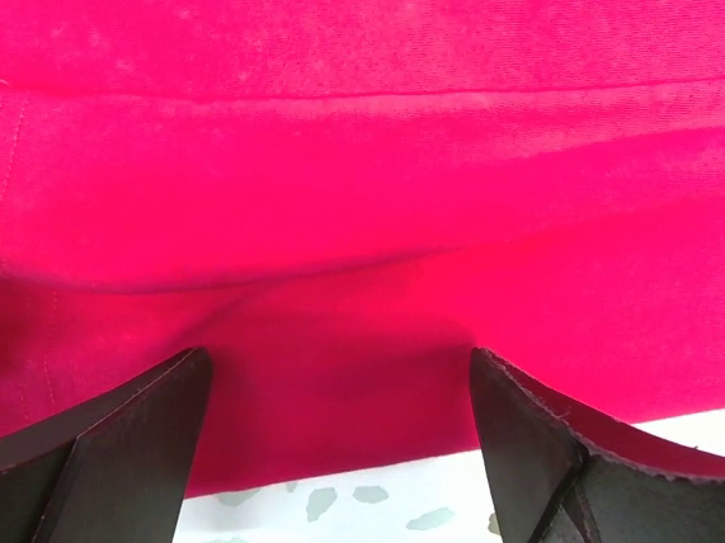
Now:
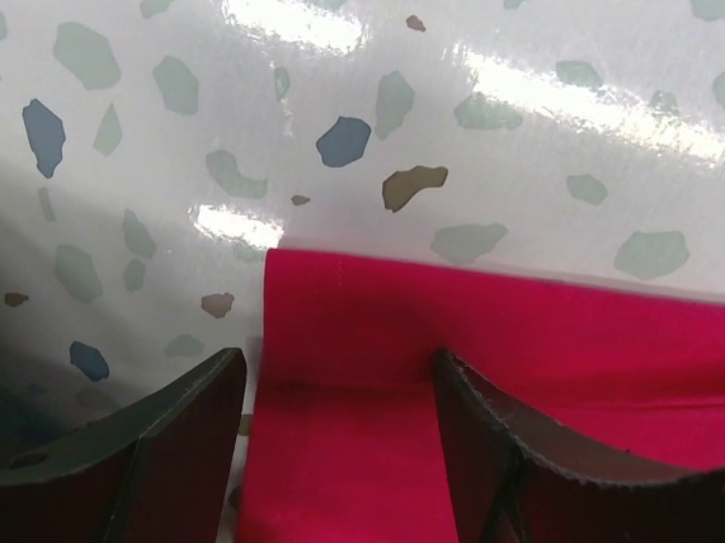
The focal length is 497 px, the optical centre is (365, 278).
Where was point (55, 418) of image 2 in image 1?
out of view
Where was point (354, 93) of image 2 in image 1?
out of view
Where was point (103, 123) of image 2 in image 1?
out of view
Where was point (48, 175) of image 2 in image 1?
out of view
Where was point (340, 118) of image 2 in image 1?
out of view
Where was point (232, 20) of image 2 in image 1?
out of view
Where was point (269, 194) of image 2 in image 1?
out of view
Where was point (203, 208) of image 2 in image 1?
out of view
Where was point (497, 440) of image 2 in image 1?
on the gripper
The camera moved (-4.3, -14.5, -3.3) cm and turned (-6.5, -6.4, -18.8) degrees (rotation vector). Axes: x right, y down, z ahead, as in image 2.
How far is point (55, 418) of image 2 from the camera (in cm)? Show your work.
In image 1: out of view, so can't triangulate
Depth ≈ 17.6 cm
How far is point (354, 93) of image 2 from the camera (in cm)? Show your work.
In image 1: out of view, so can't triangulate
Depth ≈ 13.1 cm
